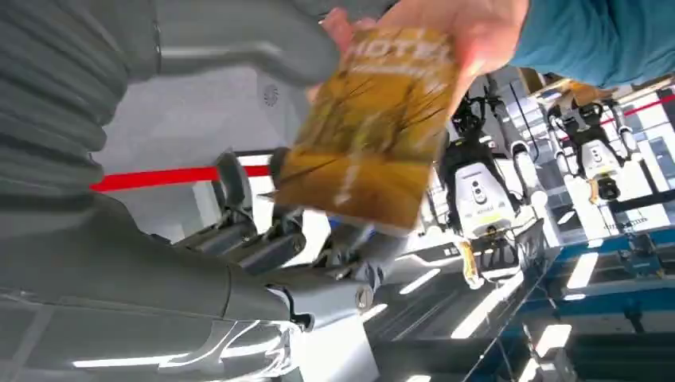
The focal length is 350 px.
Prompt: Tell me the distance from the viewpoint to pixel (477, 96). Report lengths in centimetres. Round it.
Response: 204 centimetres, roughly.

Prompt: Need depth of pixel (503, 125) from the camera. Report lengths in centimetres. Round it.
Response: Looks like 193 centimetres.

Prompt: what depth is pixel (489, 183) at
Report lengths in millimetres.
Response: It's roughly 1851 millimetres from the lens.

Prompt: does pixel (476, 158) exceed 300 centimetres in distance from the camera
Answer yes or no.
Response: No.

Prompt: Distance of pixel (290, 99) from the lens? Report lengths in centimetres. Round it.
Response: Maybe 140 centimetres.

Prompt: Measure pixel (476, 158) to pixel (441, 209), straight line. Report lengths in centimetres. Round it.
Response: They're about 35 centimetres apart.

